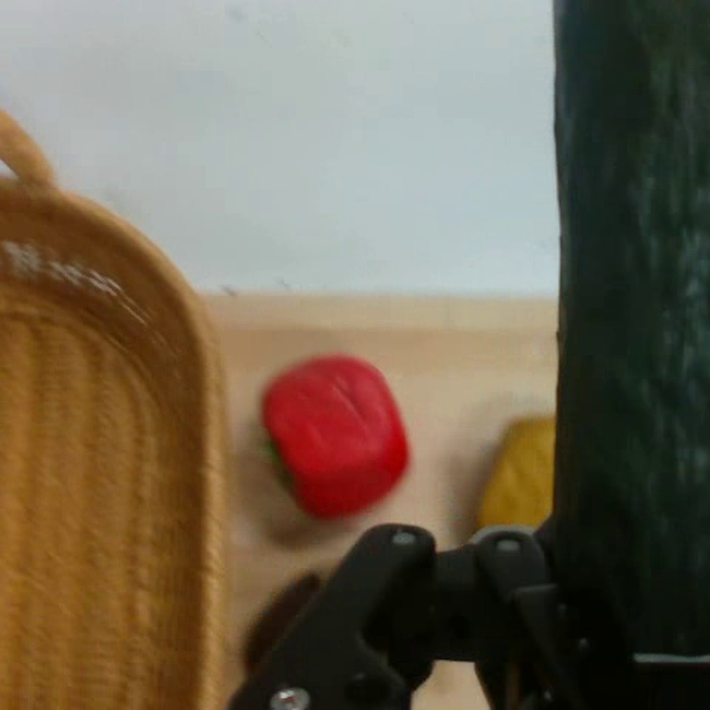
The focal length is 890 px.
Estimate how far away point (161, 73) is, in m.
0.541
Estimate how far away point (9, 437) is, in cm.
45.6
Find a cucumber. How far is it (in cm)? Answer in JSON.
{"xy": [690, 104], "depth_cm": 9.8}
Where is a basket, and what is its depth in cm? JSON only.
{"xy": [108, 481], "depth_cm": 45.1}
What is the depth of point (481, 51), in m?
0.562
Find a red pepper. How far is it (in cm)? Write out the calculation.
Pixel: (332, 413)
Opposite edges: (309, 362), (368, 505)
Size in the image = sqrt((368 - 309)^2 + (505 - 362)^2) = 155 px
Physical size: about 7.4 cm
Depth = focal length * physical size / size in the image = 890 * 7.4 / 155 = 42.5 cm
